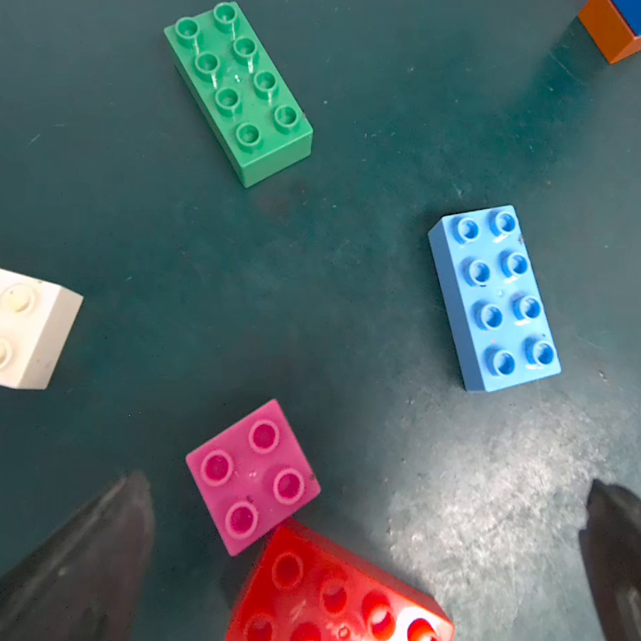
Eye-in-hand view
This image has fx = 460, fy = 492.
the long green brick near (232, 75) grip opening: 3.2 centimeters
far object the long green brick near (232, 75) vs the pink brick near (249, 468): The long green brick
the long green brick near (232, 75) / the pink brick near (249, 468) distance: 13.4 centimeters
